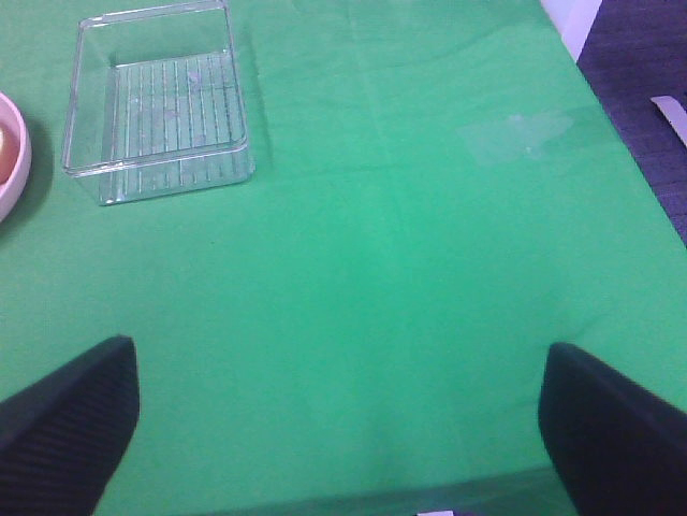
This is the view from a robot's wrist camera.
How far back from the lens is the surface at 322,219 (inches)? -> Measured from the camera, the surface at 322,219 is 16.0 inches away.
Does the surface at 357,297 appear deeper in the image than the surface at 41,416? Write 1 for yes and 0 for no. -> 1
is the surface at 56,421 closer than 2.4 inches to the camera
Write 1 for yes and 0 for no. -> 0
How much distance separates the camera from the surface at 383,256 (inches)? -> The range from the camera to the surface at 383,256 is 15.2 inches.
